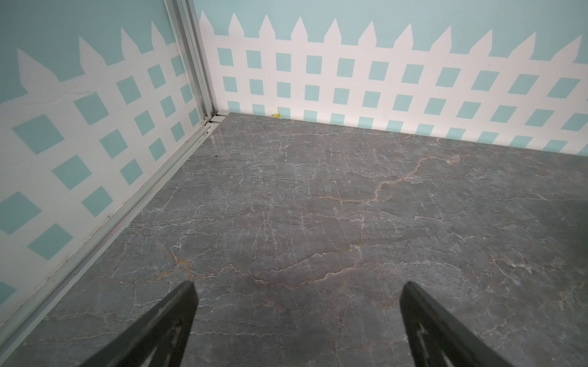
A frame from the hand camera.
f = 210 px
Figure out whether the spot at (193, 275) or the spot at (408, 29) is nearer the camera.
The spot at (193, 275).
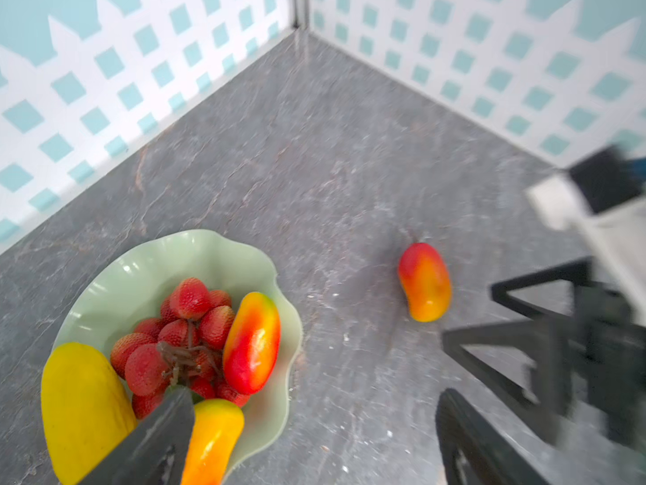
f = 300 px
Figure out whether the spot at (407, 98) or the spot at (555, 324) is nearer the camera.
The spot at (555, 324).
